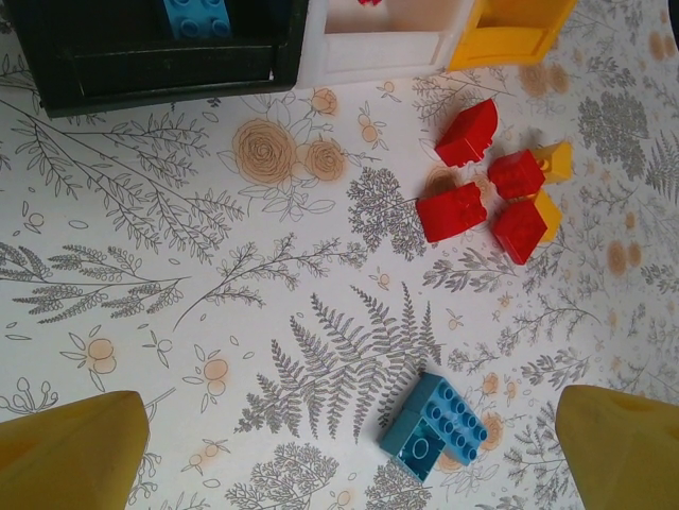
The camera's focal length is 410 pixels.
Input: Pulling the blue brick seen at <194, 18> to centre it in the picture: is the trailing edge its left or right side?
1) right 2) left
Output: 2) left
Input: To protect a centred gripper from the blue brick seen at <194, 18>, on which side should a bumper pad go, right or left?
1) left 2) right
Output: 1) left
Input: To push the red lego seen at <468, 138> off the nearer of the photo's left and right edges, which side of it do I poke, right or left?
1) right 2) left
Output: 2) left
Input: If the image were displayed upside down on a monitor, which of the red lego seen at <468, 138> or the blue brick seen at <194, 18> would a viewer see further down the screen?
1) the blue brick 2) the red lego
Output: 1) the blue brick
